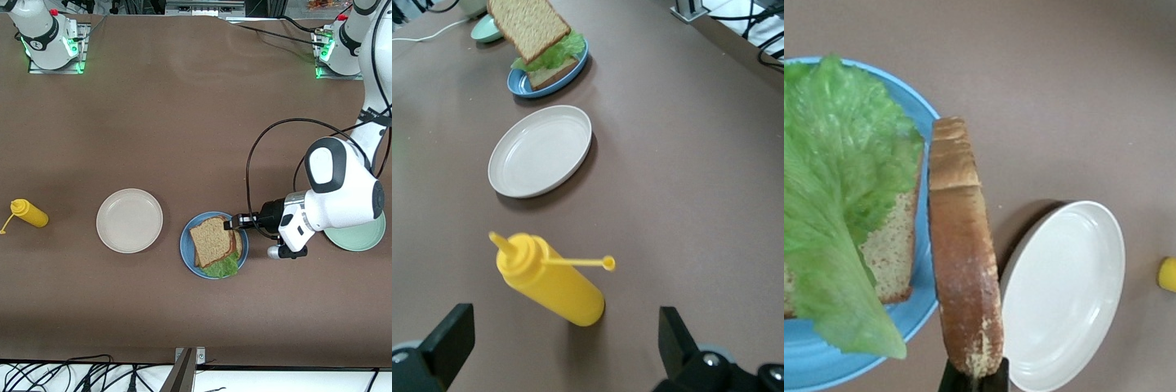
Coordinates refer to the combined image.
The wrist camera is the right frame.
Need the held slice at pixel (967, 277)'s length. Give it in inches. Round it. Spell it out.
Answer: Three inches.
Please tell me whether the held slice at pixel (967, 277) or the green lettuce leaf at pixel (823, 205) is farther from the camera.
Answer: The green lettuce leaf.
